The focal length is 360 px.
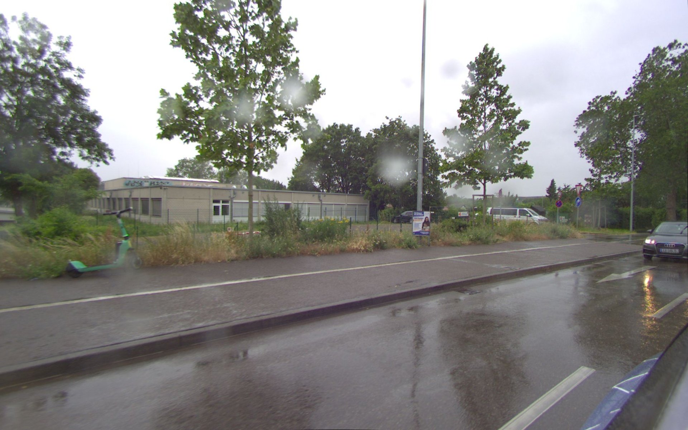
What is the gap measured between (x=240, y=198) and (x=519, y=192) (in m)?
43.9

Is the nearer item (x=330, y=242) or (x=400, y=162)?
(x=330, y=242)

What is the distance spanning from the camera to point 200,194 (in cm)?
3842

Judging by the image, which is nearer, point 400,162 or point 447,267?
point 447,267

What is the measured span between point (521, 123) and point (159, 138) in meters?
15.2

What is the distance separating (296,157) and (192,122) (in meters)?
63.7

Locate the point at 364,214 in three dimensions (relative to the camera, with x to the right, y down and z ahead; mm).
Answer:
(3968, 611, 55527)

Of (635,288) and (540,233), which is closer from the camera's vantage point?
(635,288)

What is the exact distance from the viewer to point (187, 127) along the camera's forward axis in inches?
365

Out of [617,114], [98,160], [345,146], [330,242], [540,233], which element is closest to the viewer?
[330,242]

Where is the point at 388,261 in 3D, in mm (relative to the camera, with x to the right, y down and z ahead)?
(1303, 1271, 9376)

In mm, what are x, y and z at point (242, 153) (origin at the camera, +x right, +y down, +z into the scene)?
(-2709, -1542, 9921)

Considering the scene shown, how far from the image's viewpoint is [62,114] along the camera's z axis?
88.2ft

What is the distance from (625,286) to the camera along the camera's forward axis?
24.8ft

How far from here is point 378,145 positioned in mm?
53515

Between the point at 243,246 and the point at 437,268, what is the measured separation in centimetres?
489

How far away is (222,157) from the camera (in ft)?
32.8

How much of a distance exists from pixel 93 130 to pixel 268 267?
2677 centimetres

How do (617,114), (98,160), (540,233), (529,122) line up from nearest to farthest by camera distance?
(529,122)
(540,233)
(98,160)
(617,114)

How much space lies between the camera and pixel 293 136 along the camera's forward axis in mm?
10132

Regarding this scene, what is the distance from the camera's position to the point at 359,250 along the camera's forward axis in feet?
35.6

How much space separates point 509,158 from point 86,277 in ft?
59.3

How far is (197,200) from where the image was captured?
126ft
